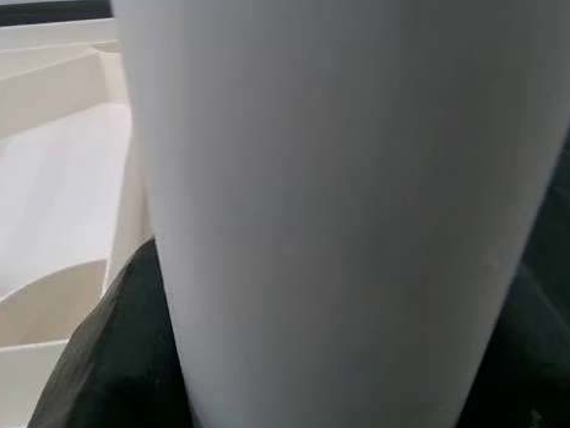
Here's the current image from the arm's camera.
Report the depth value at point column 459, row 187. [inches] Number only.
2.0
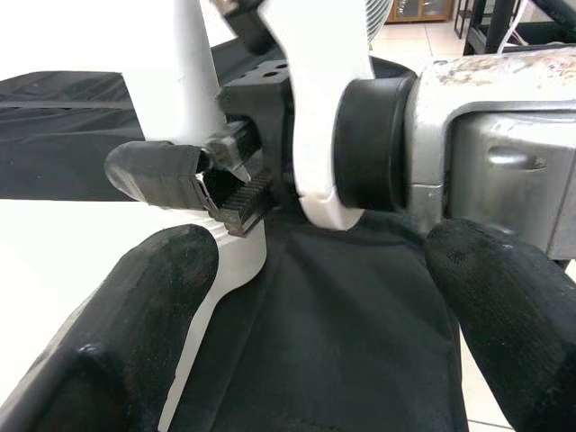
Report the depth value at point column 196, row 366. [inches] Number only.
6.1
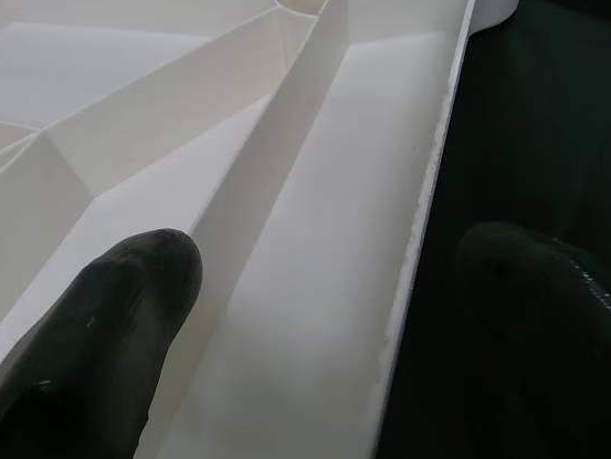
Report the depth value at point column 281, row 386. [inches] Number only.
4.9
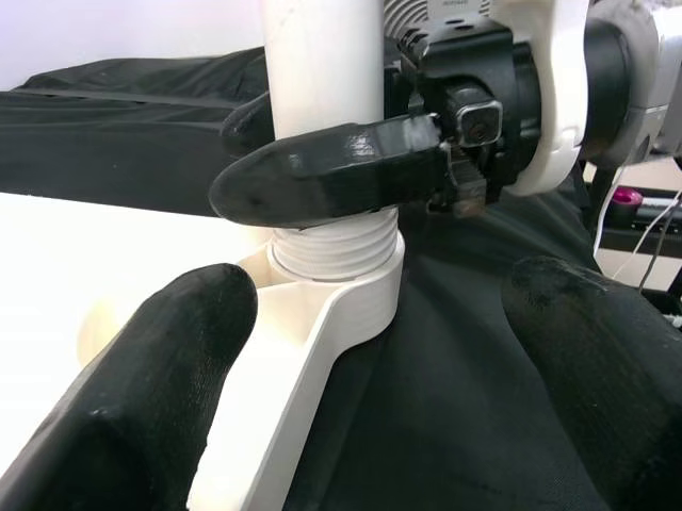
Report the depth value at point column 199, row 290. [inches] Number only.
3.2
